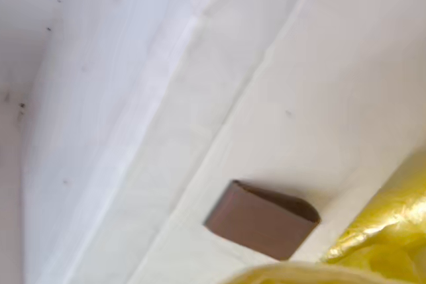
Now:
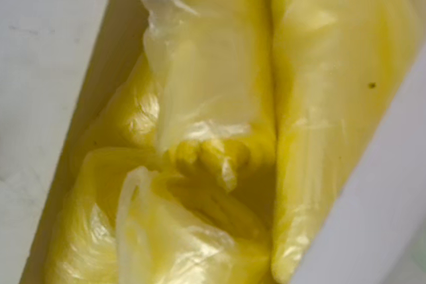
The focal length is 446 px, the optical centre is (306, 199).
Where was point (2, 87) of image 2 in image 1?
[361, 164]
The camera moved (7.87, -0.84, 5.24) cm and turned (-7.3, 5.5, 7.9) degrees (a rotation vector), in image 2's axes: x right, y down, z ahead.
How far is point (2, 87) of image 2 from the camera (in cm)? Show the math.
In image 1: (361, 164)
Lens distortion: small, but non-square pixels can throw off triangulation
Depth by eye ≈ 11.3 cm
